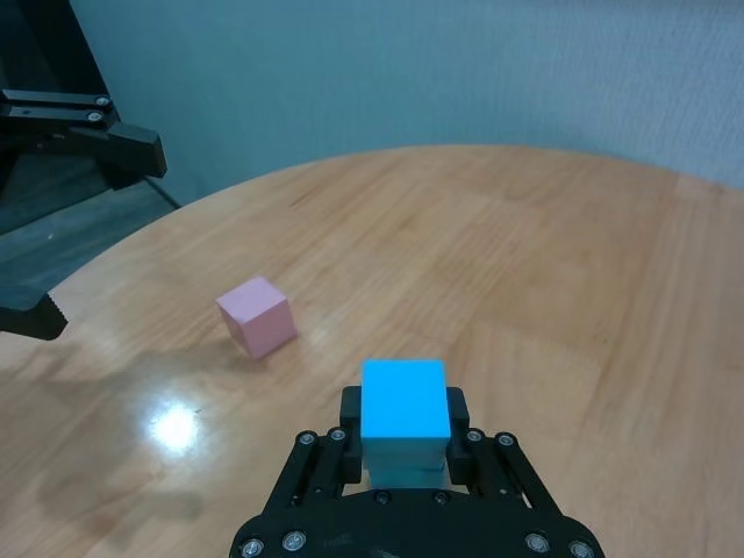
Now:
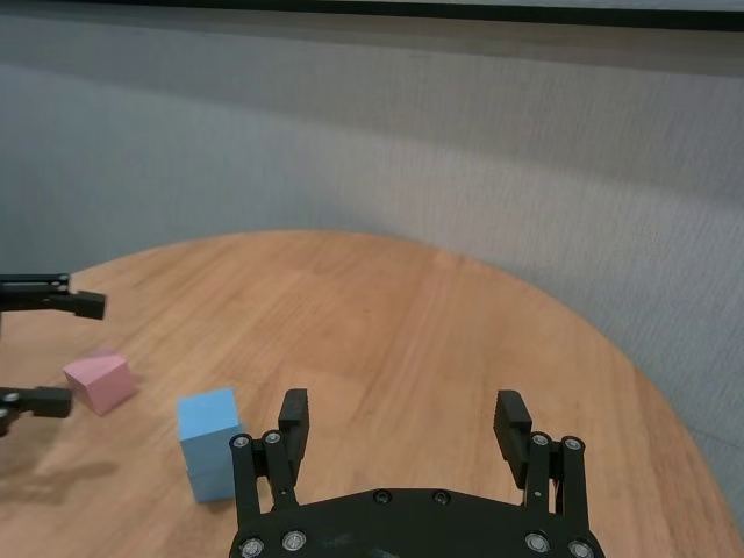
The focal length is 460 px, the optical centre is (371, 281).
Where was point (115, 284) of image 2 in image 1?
[271, 200]
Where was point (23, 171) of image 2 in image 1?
[185, 89]
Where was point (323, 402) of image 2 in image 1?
[540, 381]
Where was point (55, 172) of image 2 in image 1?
[212, 88]
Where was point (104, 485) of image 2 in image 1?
[261, 455]
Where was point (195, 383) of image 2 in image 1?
[366, 332]
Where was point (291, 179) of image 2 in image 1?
[469, 81]
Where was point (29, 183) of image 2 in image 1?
[190, 101]
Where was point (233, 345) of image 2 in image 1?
[409, 287]
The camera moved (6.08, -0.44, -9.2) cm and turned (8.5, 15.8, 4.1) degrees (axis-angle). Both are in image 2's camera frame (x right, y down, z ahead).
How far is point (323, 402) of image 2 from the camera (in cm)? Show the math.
Match in image 1: (540, 381)
Lens distortion: small
Without the rotation = (540, 381) rotated by (-8.5, -15.8, -4.1) degrees = (419, 439)
Disparity in x = 419 − 323 = 96 px
Pixels from centre = 419 − 371 = 48 px
Depth = (focal length × move right − pixels from centre × move ahead) / disparity = (460 × 6.08 − 48 × (-9.2)) / 96 = (2796.8 − (-441.6)) / 96 = 3238.4 / 96 = 33.7 cm
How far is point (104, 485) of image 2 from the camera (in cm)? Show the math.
Match in image 1: (261, 455)
Lens distortion: small
Without the rotation = (261, 455) rotated by (-8.5, -15.8, -4.1) degrees = (117, 579)
Disparity in y = 579 − 485 = 94 px
Pixels from centre = 579 − 281 = 298 px
Depth = (focal length × move down − pixels from centre × move ahead) / disparity = (460 × (-0.44) − 298 × (-9.2)) / 94 = (-202.4 − (-2741.6)) / 94 = 2539.2 / 94 = 27.0 cm
